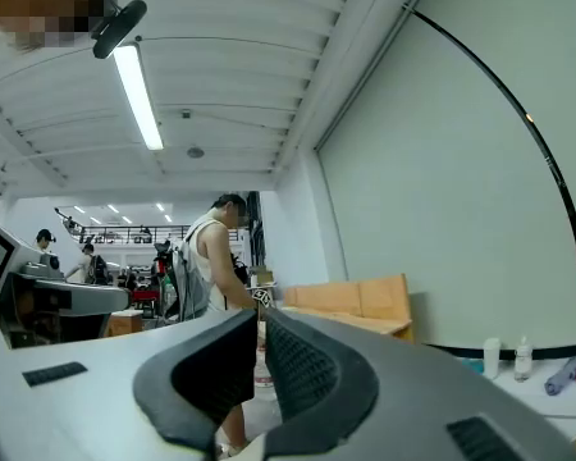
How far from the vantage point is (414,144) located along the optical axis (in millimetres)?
1128

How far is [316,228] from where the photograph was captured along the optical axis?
206.0cm

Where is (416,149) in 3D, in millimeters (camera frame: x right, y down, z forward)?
(866, -515, 1119)

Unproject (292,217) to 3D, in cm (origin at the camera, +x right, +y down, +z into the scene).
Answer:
(6.4, -18.3, 265.3)

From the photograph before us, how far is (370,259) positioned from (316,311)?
756mm

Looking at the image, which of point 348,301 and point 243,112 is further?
point 243,112

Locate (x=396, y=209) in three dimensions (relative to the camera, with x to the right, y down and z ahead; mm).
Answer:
(798, -144, 1351)

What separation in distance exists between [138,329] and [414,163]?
130.58 inches

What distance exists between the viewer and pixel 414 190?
1.19 metres

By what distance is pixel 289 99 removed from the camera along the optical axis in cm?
189.2

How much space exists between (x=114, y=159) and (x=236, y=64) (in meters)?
2.28

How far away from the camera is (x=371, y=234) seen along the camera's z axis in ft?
5.28

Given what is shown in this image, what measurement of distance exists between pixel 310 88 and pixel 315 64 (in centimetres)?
25.6

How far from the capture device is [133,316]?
72.40 inches

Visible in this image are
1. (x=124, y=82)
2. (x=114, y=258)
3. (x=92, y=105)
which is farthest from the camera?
(x=114, y=258)

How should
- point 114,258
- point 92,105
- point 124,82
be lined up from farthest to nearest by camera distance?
point 114,258, point 92,105, point 124,82

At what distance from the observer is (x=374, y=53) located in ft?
3.85

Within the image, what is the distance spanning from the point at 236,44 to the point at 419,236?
205.4 centimetres

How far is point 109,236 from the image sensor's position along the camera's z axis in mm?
3064

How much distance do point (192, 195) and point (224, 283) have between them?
2924mm

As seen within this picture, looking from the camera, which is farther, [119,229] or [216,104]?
[119,229]

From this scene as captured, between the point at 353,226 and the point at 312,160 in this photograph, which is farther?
the point at 312,160

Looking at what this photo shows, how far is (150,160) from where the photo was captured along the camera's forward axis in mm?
2223
